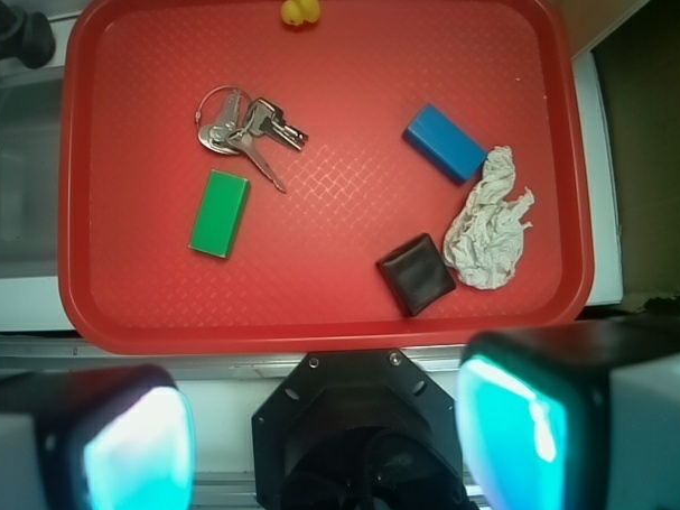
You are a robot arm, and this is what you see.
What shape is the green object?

A rectangular block.

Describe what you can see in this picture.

A red tray holds a bunch of keys, a green block, a blue block, a small dark item and a piece of crumpled white material, with a small yellow object at its top edge. Dark gripper parts with glowing blue-green pads are at the bottom of the view.

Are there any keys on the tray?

Yes, on a ring.

At what distance from the camera does the spot at pixel (345, 324) appear?

300 millimetres

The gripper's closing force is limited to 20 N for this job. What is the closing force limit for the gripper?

20 N

So how far away from us is the spot at pixel (524, 11) in this picture?

320 millimetres

